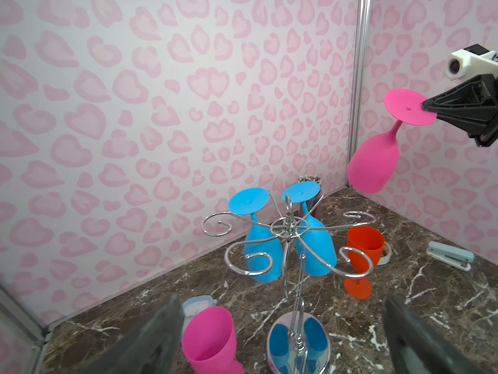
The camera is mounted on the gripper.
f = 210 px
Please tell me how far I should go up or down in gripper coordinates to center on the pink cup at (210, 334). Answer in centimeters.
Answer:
down by 31.2 centimeters
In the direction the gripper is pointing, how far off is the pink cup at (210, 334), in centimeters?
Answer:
17.2 centimeters
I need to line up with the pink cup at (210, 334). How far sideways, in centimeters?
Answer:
left by 12.5 centimeters
